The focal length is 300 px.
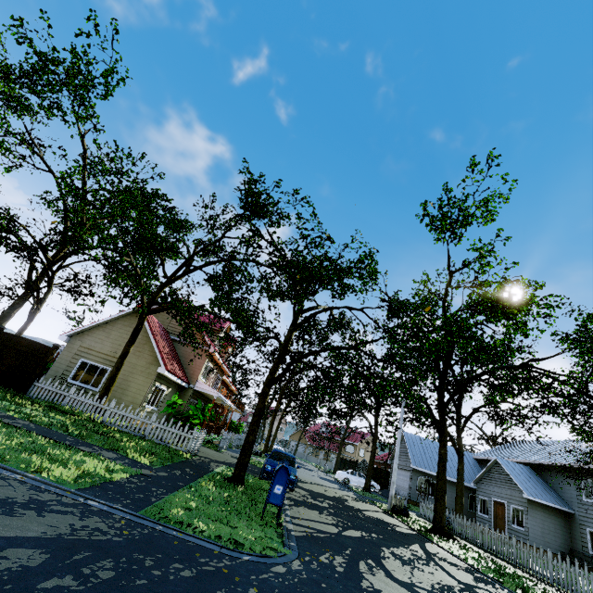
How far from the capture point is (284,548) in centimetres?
597

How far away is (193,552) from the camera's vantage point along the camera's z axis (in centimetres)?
451

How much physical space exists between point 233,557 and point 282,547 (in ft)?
5.51

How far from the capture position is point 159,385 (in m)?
18.5

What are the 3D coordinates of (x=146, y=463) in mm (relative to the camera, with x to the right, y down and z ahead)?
(-4637, 5182, 9188)

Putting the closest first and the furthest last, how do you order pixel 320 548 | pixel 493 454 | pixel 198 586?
pixel 198 586 < pixel 320 548 < pixel 493 454

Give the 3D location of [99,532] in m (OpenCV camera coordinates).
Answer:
(-2.78, 3.33, 4.19)

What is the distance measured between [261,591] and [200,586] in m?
0.91

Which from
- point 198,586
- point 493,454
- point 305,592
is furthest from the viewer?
point 493,454

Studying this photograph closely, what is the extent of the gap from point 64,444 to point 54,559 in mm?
5753

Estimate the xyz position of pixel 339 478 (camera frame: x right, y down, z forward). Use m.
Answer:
(4.50, 19.03, 30.98)

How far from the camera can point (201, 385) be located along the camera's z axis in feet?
73.7

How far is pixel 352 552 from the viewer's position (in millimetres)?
7320

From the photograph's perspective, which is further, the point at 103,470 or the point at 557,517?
the point at 557,517

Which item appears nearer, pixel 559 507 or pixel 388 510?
pixel 388 510

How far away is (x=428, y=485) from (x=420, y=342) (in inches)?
1054

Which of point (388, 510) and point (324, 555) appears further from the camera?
point (388, 510)

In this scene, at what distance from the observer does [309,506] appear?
11.6 m

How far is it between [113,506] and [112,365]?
14.9 m

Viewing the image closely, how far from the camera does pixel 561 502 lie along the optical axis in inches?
856

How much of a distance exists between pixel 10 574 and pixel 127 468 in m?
5.54

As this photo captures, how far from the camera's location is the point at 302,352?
42.7ft

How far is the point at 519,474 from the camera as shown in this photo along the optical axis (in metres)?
23.8
